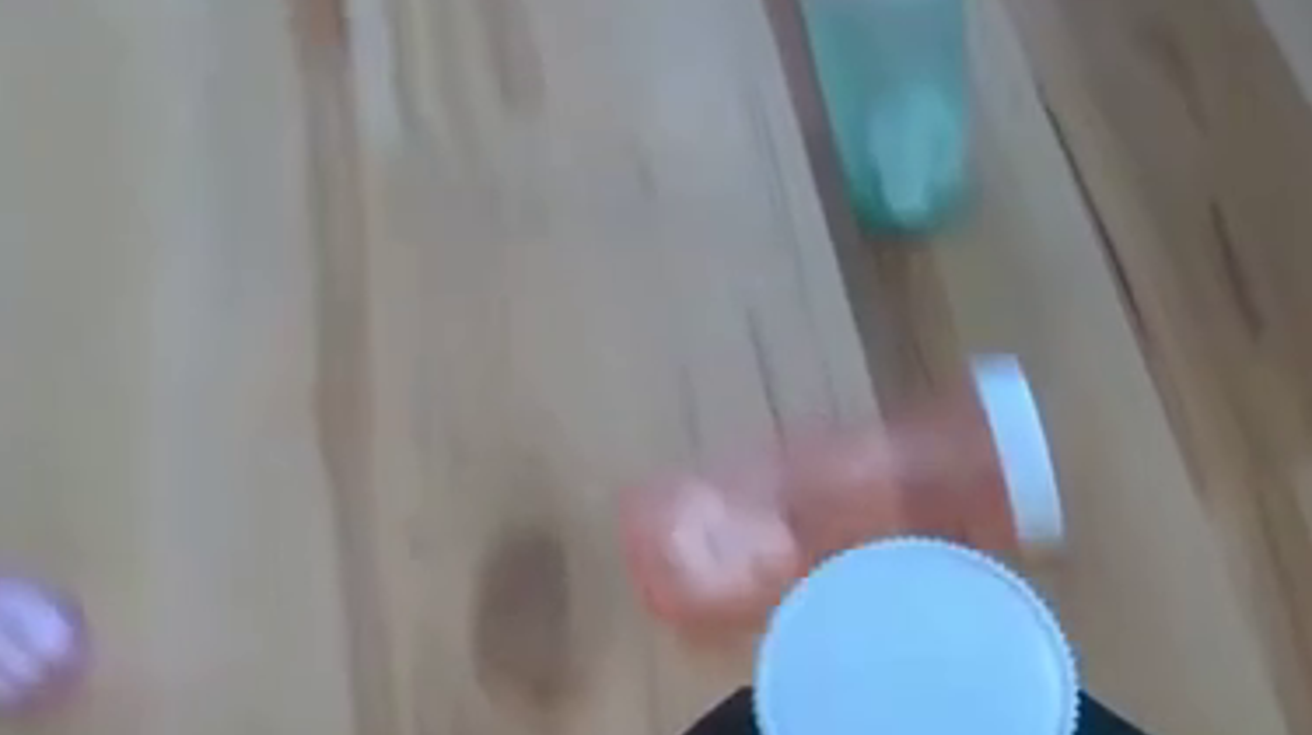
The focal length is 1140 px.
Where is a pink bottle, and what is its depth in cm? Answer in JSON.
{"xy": [939, 470], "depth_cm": 18.4}
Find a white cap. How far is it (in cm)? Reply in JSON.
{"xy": [914, 663], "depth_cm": 9.1}
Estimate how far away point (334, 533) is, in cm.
19.8
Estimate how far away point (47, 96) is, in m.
0.252
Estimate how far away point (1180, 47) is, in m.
0.209
